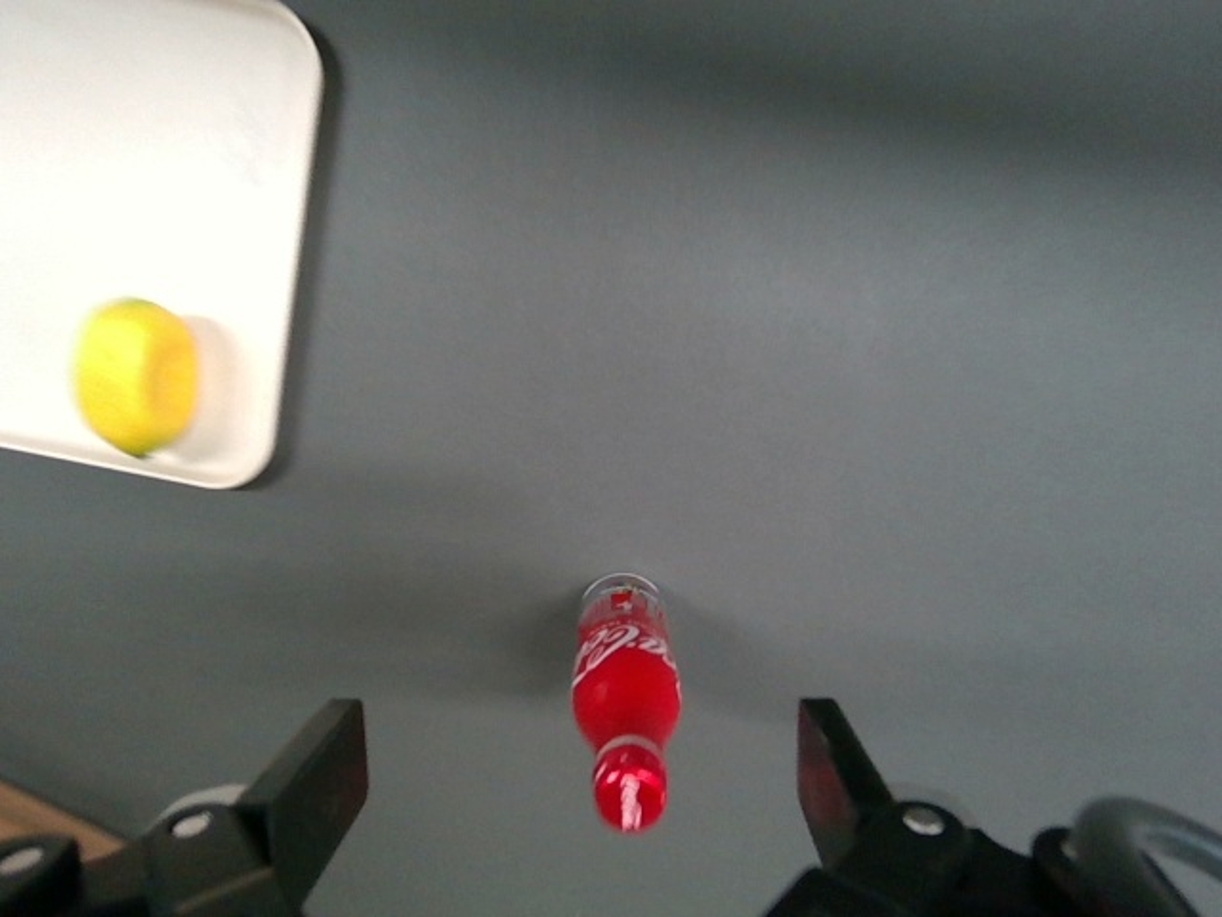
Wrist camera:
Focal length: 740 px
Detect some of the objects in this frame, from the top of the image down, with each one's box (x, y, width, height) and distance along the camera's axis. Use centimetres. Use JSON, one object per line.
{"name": "white tray", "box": [0, 0, 323, 489], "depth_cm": 40.1}
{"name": "yellow lemon", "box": [74, 298, 125, 159], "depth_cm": 37.3}
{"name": "red Coca-Cola bottle", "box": [571, 575, 111, 258], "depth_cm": 31.7}

